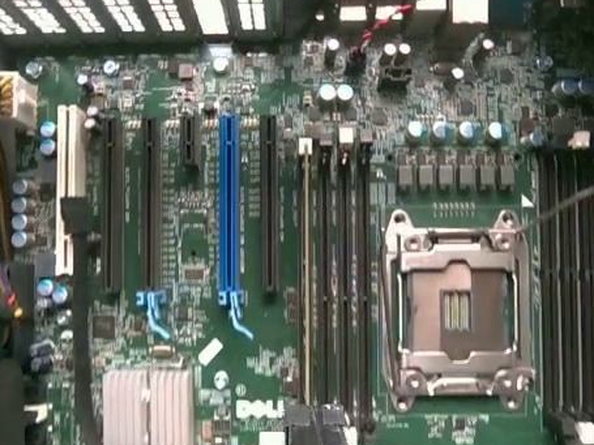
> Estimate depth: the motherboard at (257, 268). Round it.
27 centimetres
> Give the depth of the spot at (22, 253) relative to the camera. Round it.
26 centimetres
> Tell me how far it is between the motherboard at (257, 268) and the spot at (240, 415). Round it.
8 centimetres
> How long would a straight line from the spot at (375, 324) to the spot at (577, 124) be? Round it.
15 centimetres
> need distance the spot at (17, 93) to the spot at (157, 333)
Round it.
14 centimetres
